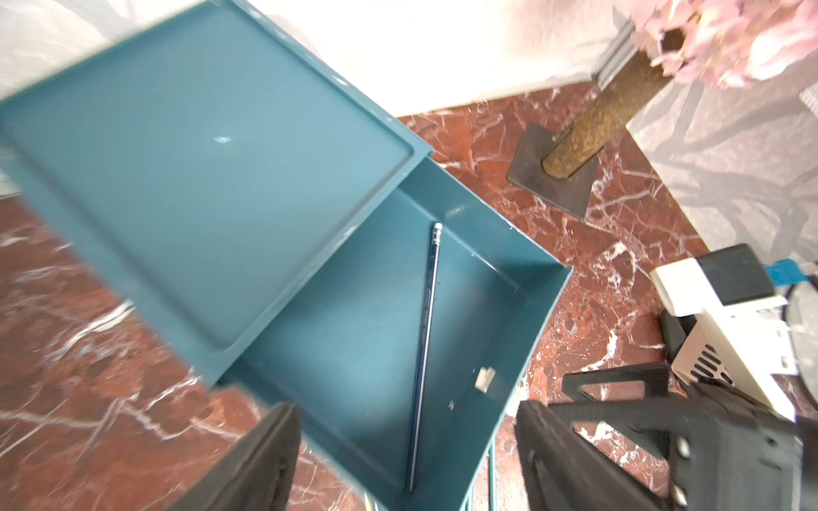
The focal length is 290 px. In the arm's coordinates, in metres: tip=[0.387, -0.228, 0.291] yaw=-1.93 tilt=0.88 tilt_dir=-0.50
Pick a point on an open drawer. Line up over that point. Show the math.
Open drawer: pixel (354, 354)
Where the gripper would land: (378, 398)
Offset right in the image: about -0.019 m
Offset up in the image: about 0.029 m
Image right, in the arm's axes = (cos(yaw), sin(yaw)) = (cos(-1.93), sin(-1.93)) = (-0.352, -0.936)
Image up, in the arm's axes = (-sin(yaw), cos(yaw)) = (0.936, -0.352)
Move = offset right * image right + offset up * image up = -0.019 * (-0.352, -0.936) + 0.029 * (0.936, -0.352) = (0.034, 0.008) m
New position = tip + move = (0.387, -0.228) + (0.034, 0.008) = (0.421, -0.220) m
Length of the move = sqrt(0.034^2 + 0.008^2) = 0.035 m
Lined up already (within 0.02 m)? 0.035 >= 0.02, so no
